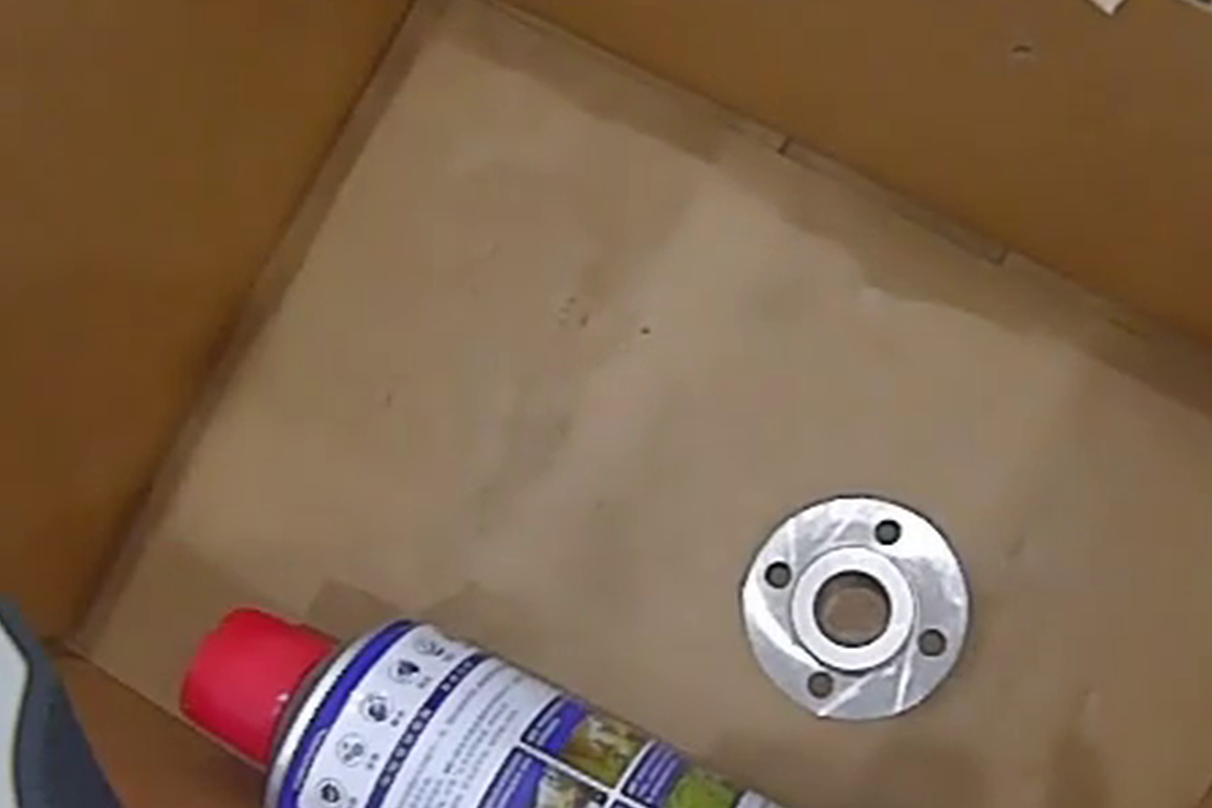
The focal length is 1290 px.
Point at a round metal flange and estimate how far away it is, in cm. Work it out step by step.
Location: (860, 614)
Edges: (776, 528), (939, 691)
Span in pixels = sqrt((939 - 776)^2 + (691 - 528)^2) = 231 px
True span ≈ 5.8 cm
Distance = focal length * true span / span in pixels = 1290 * 5.8 / 231 = 32.4 cm
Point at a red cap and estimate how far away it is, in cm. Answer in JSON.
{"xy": [256, 684], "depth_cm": 30.3}
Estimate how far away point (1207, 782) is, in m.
0.318
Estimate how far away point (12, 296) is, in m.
0.273
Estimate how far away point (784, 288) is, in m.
0.339
